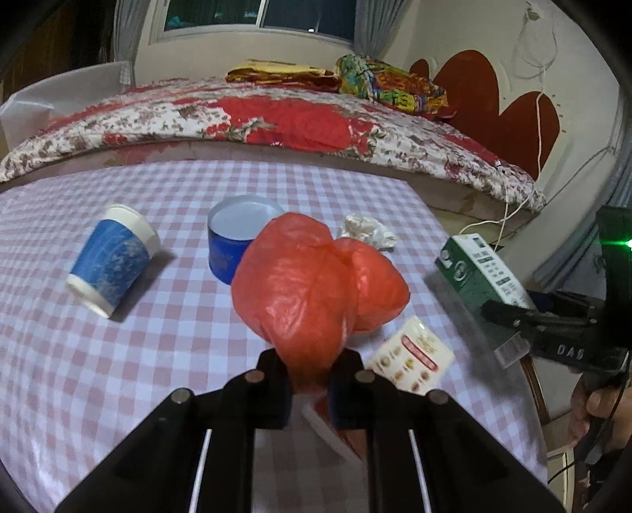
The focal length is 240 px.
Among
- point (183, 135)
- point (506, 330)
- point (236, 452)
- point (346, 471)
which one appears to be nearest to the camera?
point (236, 452)

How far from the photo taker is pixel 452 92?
921 mm

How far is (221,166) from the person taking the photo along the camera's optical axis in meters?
0.36

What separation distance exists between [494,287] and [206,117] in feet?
1.62

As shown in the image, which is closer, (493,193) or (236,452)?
(236,452)

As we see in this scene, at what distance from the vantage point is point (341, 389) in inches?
2.89

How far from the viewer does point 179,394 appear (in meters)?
0.06

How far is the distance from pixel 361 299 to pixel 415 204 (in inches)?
13.31

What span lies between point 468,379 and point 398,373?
10.1 centimetres

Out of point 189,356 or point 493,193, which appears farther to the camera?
point 493,193

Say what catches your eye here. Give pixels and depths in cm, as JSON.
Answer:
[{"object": "pink checked tablecloth", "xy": [118, 376], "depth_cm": 12.8}, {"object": "crumpled red plastic bag", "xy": [311, 283], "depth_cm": 9.1}, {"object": "red flowered quilt", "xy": [276, 118], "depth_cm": 39.0}, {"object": "blue paper cup", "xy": [110, 260], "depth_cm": 14.3}, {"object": "blue round tub", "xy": [233, 236], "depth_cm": 18.2}]

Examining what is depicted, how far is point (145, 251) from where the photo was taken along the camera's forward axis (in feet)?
0.57

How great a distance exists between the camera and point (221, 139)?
1.193 ft

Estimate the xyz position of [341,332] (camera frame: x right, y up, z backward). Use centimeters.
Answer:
(1.3, -2.4, -9.0)

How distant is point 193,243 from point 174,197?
106 millimetres

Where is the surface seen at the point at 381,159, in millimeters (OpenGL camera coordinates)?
(145, 222, -436)

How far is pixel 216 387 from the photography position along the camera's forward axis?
148 mm

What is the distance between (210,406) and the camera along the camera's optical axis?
0.220 ft
